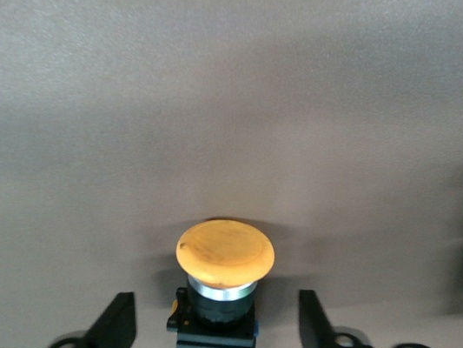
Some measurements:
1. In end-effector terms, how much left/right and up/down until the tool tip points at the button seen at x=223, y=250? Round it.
About 0.00 m to the right and 0.04 m up.
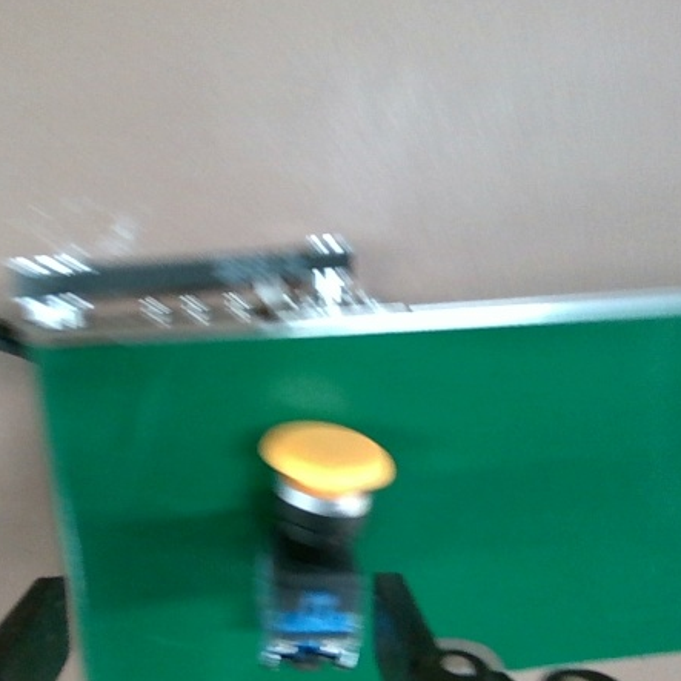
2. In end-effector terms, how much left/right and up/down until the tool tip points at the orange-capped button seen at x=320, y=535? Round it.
About 0.03 m to the right and 0.00 m up.
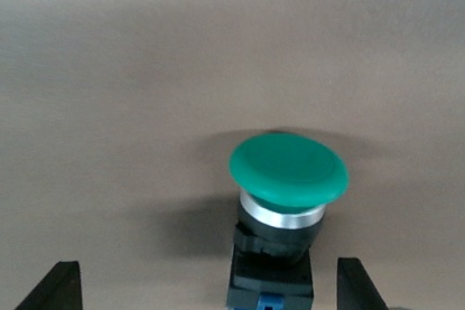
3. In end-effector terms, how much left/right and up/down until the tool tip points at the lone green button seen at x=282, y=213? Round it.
About 0.02 m to the right and 0.03 m up.
